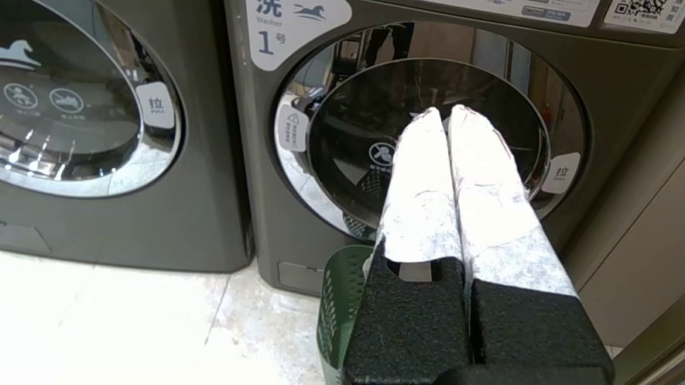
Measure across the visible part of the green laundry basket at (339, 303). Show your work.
True size ≈ 27.6 cm
Edges: (324, 378), (351, 246)
Size in the image = √((351 - 324)² + (378 - 246)²) = 135 px
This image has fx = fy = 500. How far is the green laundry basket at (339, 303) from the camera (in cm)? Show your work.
Distance from the camera = focal length × true size / size in the image = 500 × 27.6 / 135 = 102.2 cm
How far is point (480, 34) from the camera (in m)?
0.69
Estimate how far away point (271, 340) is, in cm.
117.1
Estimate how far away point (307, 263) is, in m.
1.15
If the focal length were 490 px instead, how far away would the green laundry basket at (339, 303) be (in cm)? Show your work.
Distance from the camera = focal length × true size / size in the image = 490 × 27.6 / 135 = 100.2 cm
